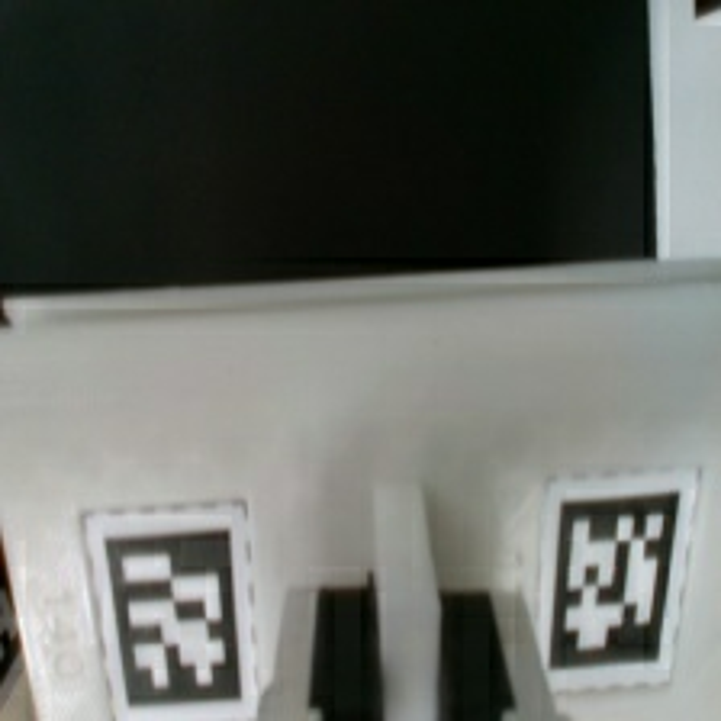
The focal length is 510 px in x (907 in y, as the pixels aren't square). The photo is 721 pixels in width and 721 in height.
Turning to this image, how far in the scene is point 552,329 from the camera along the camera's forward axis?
103 mm

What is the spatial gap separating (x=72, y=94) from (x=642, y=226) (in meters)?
0.145

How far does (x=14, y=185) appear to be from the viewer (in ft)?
0.428

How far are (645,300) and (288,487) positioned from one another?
3.00 inches

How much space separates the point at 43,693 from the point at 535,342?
0.386 ft

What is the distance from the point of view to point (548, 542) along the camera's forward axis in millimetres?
112

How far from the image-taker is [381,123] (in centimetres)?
12.8

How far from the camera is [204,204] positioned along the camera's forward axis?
13.1 centimetres

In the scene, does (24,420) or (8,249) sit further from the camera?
(8,249)

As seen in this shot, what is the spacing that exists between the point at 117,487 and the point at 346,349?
0.051 meters

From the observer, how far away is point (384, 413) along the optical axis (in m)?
0.105

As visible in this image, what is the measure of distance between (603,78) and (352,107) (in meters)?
0.062

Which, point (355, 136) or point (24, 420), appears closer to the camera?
point (24, 420)

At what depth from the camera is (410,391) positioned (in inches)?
4.12

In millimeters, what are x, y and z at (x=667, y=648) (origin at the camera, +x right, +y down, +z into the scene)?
(70, 38, 118)

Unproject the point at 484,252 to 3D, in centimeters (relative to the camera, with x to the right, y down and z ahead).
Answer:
(3.1, -1.5, 13.3)

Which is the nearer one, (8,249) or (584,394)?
(584,394)

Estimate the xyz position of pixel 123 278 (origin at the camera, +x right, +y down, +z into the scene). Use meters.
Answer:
(-0.064, -0.011, 0.135)

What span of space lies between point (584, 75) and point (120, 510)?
12.1cm

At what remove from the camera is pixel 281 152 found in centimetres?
12.9

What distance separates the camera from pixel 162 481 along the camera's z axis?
4.20 inches
